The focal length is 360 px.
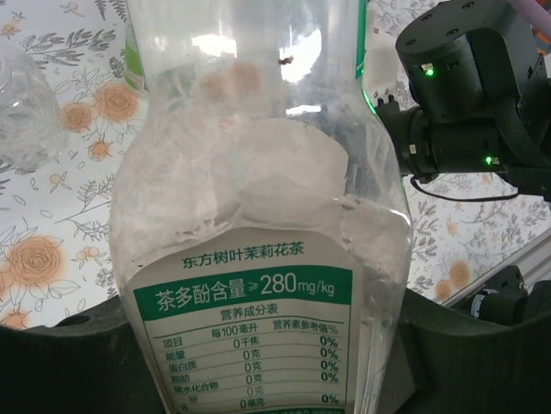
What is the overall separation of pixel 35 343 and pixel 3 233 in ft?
1.141

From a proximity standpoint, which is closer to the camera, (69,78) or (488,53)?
(488,53)

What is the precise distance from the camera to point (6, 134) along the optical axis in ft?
0.791

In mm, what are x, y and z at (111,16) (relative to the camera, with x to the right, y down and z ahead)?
(-173, -201, 377)

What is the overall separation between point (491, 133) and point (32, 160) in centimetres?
36.3

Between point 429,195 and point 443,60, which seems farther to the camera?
point 429,195

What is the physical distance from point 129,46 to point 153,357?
0.290 meters

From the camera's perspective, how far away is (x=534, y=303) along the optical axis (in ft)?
1.459

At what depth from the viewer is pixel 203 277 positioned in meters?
0.069

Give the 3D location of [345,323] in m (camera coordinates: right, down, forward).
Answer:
(0.014, 0.023, 0.073)

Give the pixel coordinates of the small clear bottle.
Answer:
[12,103]

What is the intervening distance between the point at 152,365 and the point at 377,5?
1.935 feet

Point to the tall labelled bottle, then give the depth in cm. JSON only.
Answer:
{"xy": [254, 261], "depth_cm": 6.9}

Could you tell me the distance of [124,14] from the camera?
382mm

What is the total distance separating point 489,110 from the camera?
236mm

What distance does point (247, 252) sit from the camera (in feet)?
0.225

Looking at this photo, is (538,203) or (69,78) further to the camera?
(538,203)

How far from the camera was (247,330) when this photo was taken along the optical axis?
0.071 m

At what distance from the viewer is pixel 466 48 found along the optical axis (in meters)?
0.218
